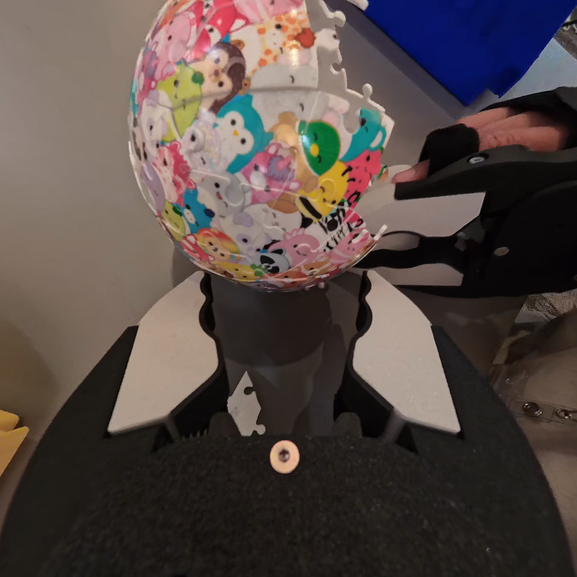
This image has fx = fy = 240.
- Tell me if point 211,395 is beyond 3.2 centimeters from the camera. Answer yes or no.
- yes
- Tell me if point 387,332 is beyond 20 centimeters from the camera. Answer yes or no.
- no
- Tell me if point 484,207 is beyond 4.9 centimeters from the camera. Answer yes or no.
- yes
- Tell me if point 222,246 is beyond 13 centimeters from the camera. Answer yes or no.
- no
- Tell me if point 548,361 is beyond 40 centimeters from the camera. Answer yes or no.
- no
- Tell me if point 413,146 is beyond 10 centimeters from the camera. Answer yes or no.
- yes
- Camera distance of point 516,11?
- 21.6 centimeters
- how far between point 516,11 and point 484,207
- 25.1 centimeters
